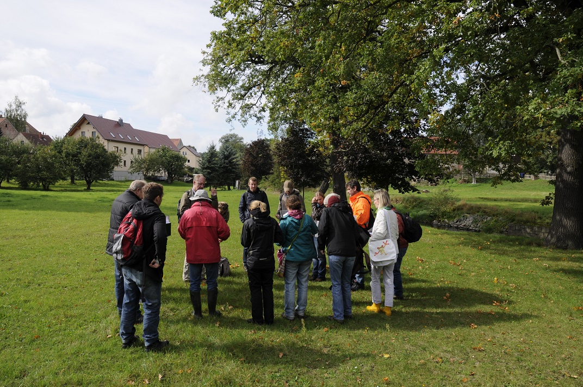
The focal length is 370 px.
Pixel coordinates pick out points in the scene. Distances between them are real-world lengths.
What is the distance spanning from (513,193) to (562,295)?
3137cm

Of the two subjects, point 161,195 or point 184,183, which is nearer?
point 161,195

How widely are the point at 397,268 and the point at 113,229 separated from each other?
15.9ft

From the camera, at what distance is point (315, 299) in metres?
6.61

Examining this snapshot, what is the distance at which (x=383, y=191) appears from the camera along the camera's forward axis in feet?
19.7

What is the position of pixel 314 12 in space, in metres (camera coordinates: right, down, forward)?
(0.64, -5.09, 10.34)

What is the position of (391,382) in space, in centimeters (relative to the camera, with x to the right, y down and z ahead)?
(108, 205, 398)

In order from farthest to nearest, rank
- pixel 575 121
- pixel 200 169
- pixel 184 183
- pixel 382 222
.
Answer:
pixel 184 183 → pixel 200 169 → pixel 575 121 → pixel 382 222

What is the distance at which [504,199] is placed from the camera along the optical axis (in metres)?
28.1

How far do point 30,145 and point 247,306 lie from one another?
48206 millimetres

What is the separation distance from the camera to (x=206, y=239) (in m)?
5.34

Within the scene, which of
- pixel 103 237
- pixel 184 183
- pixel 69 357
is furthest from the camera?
pixel 184 183

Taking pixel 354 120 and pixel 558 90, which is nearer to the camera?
pixel 558 90

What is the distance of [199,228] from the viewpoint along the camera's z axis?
210 inches

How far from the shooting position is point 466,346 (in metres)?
4.92

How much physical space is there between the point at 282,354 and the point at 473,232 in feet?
51.4

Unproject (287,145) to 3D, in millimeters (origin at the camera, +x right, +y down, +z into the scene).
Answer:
(-247, -3362, 25625)

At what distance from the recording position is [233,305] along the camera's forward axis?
20.2ft

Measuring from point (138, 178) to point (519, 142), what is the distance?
66.4 m

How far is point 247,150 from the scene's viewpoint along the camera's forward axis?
54312 millimetres

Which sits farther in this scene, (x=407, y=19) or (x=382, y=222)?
(x=407, y=19)

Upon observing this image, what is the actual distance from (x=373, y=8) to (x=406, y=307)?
8140mm

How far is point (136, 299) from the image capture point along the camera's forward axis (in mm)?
4574
